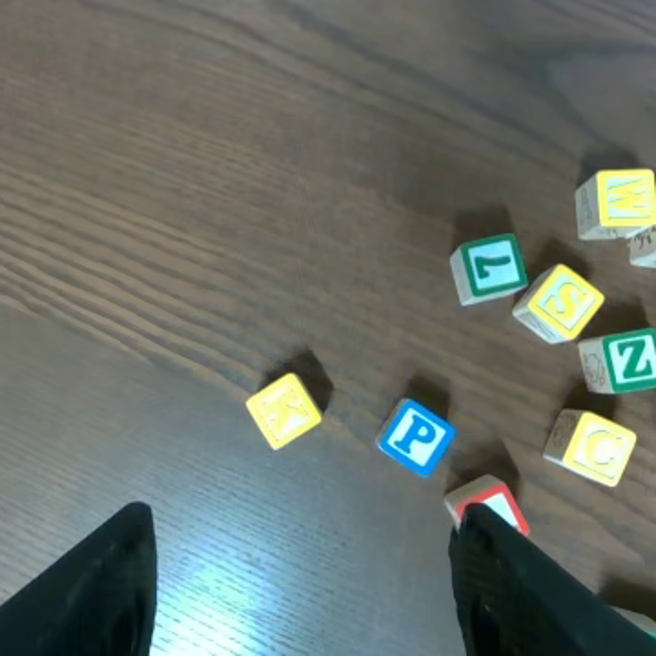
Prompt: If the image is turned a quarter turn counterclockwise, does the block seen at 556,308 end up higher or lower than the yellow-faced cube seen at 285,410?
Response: higher

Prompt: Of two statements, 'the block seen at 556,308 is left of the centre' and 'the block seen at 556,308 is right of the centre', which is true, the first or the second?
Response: the second

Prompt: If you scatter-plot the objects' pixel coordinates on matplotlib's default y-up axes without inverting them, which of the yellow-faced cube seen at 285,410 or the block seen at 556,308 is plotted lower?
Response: the block

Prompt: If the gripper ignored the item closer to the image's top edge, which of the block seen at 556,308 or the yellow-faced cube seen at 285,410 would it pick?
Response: the yellow-faced cube

